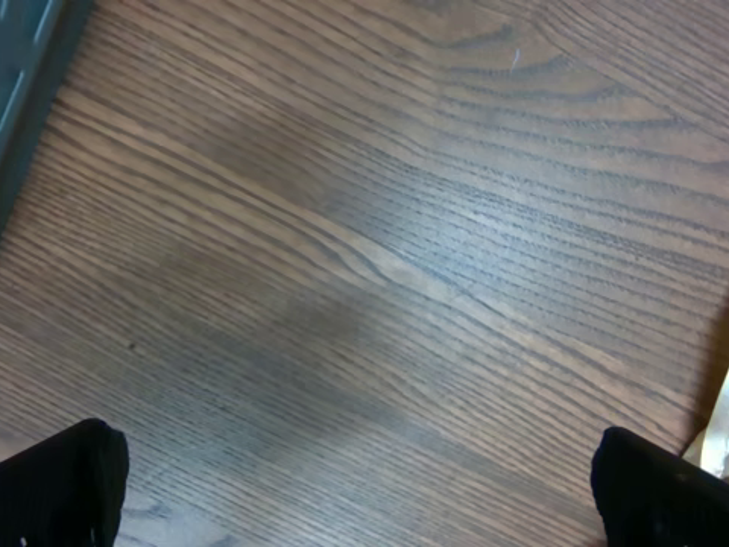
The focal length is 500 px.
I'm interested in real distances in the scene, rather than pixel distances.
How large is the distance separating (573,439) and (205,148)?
0.761ft

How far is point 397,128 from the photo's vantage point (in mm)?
236

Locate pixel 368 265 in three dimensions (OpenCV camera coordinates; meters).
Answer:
(0.002, -0.004, 0.240)

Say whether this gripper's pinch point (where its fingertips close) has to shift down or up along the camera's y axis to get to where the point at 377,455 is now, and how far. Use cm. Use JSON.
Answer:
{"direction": "down", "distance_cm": 5.7}

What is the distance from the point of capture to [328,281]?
9.40 inches

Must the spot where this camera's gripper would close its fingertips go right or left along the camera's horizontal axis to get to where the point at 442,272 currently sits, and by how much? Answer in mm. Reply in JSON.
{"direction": "right", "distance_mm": 41}

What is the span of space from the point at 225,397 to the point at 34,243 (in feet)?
0.381

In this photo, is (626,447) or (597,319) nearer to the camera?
(626,447)

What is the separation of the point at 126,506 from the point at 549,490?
212 mm

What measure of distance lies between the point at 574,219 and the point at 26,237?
0.264m

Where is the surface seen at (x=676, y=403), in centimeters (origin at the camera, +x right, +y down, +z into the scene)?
(16.0, 6.7, 25.4)

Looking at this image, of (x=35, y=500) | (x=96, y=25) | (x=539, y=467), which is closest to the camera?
(x=35, y=500)

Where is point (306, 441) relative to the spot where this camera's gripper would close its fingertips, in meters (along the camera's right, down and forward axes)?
(-0.026, 0.049, 0.148)

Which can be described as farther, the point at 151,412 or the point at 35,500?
the point at 151,412

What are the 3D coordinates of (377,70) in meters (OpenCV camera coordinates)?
(0.006, -0.096, 0.234)

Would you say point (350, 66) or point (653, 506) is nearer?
point (653, 506)

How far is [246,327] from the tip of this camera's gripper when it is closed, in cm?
15.3

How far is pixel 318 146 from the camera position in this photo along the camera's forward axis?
235 mm

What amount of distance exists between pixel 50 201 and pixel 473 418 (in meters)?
0.229

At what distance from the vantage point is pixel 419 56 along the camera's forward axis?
0.235 m

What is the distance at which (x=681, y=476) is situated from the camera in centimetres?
7.4

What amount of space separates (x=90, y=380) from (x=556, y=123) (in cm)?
25.8

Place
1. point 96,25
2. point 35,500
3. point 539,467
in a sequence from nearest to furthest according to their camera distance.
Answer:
point 35,500 → point 96,25 → point 539,467

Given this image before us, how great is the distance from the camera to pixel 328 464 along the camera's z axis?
0.801 ft

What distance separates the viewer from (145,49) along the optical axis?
22.7 cm

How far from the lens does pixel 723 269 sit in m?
0.251

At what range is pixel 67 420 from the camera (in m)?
0.235
